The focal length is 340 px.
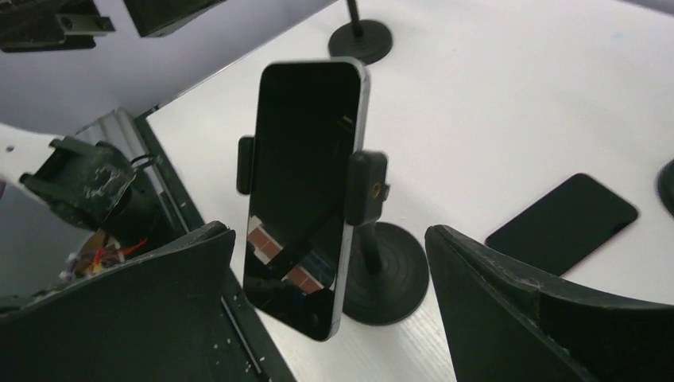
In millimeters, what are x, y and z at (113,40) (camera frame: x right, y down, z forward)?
(-364, -244, 558)

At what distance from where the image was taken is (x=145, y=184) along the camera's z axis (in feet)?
1.67

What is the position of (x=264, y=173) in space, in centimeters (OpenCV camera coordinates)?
(-4.1, -0.9, 20.0)

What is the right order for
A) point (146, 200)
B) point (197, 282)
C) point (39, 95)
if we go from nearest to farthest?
point (197, 282)
point (146, 200)
point (39, 95)

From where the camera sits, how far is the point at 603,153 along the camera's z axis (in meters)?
0.39

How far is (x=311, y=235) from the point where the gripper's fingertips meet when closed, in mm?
38

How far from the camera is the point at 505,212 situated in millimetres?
380

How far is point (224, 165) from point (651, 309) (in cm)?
50.8

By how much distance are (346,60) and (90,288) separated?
136 mm

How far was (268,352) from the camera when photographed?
351 mm

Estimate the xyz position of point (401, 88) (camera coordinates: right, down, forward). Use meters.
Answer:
(0.102, -0.152, 0.518)

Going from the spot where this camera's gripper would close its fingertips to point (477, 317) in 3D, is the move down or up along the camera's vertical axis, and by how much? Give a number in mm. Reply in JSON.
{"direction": "down", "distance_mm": 18}

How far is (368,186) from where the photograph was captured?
0.16 m

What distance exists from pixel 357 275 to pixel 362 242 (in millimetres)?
77

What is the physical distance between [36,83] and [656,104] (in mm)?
873

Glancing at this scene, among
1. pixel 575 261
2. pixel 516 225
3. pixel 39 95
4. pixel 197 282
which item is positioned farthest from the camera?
pixel 39 95

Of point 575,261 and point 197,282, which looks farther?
point 575,261

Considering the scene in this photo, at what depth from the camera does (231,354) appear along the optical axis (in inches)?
14.01

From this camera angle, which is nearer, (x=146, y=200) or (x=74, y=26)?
(x=74, y=26)

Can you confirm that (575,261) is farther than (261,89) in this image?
Yes

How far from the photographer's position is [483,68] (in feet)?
1.66

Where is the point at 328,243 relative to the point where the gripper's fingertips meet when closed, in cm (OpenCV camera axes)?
(-0.1, 1.0, 3.0)

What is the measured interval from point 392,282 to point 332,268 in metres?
0.20

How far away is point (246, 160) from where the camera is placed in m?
0.20

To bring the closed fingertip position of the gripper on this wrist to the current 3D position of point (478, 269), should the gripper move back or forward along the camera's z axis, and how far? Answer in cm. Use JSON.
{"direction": "back", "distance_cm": 5.2}

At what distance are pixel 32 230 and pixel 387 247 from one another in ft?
1.75

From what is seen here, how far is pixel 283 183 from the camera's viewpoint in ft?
0.63
